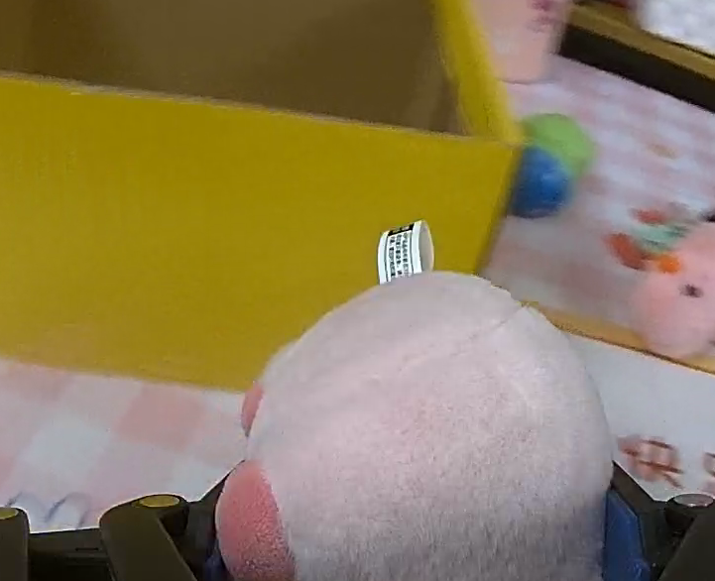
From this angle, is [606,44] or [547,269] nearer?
[547,269]

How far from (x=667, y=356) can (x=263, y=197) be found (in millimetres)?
214

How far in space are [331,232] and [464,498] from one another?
0.127 metres

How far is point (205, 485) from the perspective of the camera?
23.9 centimetres

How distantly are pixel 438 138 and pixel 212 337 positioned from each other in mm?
106

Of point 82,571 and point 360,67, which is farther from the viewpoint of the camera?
point 360,67

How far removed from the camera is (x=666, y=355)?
12.84 inches

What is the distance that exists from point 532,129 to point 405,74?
7.8 centimetres

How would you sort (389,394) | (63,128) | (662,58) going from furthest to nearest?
(662,58) → (63,128) → (389,394)

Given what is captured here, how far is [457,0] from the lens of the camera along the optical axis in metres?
0.313

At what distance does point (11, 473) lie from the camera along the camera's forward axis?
225mm

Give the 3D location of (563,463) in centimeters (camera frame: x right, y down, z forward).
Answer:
(3.2, 2.7, 11.1)

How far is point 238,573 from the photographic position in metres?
0.107

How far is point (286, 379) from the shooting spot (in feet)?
0.403

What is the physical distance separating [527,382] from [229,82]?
0.340 meters

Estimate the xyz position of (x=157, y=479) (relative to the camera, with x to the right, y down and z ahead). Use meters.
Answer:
(-0.068, 0.063, 0.237)

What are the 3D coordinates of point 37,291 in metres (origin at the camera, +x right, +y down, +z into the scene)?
(-0.111, 0.001, 0.240)

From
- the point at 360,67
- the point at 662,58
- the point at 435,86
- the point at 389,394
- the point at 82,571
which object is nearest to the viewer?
the point at 82,571

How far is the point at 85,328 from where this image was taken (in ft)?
0.825

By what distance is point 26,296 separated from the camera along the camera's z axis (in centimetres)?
24.2

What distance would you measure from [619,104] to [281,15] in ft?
1.013

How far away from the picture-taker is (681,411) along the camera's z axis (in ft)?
0.997

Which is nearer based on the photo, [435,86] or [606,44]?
[435,86]
